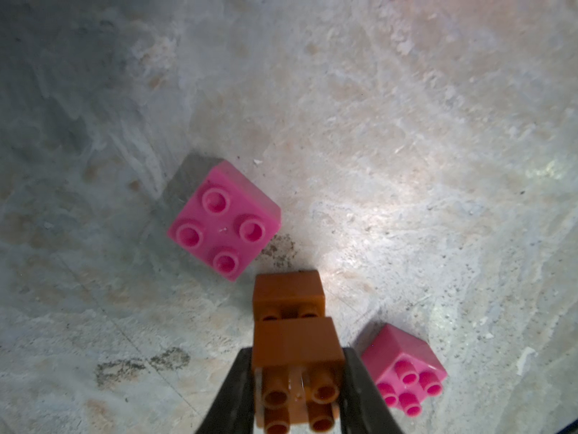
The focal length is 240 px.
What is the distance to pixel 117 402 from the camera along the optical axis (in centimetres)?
14.7

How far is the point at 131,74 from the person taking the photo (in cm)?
9.2

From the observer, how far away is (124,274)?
11.9 centimetres

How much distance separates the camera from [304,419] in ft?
0.271

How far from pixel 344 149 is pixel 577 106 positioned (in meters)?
0.097

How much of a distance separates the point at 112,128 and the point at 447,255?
0.159 m

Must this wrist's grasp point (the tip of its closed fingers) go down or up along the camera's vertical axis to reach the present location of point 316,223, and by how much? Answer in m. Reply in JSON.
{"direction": "up", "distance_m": 0.049}

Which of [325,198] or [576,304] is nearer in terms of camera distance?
[325,198]

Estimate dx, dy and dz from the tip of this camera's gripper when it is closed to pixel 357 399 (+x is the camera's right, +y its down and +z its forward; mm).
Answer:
(17, -3, -27)

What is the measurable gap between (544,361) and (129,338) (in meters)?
0.247

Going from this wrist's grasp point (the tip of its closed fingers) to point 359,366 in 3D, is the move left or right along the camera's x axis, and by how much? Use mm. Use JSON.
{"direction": "right", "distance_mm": 21}

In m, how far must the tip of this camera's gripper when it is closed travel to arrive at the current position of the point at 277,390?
0.022

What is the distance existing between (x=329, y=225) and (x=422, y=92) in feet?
0.207

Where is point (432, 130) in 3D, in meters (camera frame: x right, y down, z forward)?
(0.060, -0.034, 0.100)

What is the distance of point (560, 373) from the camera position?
0.150 m

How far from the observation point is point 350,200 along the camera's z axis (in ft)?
0.358

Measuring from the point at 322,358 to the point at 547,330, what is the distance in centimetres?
15.6

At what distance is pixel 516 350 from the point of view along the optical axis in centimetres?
14.2

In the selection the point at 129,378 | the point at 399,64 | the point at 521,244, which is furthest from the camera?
the point at 129,378

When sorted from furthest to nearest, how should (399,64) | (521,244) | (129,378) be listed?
(129,378)
(521,244)
(399,64)

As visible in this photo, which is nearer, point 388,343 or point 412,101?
point 412,101

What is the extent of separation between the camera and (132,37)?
0.088m

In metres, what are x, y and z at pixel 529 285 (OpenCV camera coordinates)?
(0.131, 0.035, 0.127)

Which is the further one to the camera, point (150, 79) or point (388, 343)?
point (388, 343)

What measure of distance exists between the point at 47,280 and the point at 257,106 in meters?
0.126

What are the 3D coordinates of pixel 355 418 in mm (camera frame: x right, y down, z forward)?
(20, 55, 70)

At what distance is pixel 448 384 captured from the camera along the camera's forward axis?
0.150m
